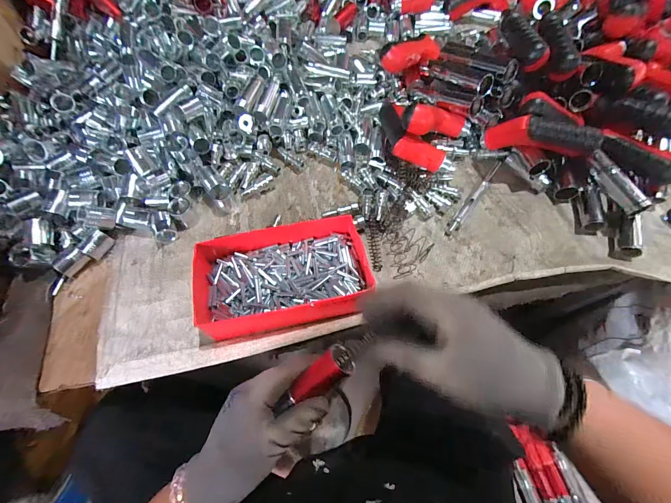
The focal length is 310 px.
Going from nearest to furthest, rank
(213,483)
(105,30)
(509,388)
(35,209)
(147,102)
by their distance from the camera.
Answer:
(509,388)
(213,483)
(35,209)
(147,102)
(105,30)

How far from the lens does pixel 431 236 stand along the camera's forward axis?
16.73 inches

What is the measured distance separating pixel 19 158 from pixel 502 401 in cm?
62.1

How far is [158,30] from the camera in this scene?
492 mm

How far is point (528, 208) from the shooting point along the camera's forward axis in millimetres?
432

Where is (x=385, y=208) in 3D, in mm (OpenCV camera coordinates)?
(70, -60, 431)

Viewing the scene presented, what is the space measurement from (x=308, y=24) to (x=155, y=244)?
0.548 metres

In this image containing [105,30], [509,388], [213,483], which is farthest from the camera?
[105,30]

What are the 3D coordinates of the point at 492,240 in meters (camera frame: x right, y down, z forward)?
(0.207, -0.014, 0.406)

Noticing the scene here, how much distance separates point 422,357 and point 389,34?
64.0cm

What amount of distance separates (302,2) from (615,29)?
559mm

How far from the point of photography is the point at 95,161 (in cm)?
44.3

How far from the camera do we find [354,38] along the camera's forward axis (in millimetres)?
637

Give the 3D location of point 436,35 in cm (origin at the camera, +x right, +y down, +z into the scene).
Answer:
(20.3, -43.3, 61.8)

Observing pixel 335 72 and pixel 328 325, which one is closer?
pixel 328 325

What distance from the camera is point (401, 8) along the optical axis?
0.638 meters

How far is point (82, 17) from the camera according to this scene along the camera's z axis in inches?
22.52

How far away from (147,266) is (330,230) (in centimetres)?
24.5

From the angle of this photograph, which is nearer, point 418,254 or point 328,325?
point 328,325

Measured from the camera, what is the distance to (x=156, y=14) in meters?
0.510

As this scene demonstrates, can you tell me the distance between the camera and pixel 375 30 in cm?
62.6

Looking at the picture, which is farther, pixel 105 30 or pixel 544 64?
pixel 105 30

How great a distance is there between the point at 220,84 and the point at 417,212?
360 millimetres
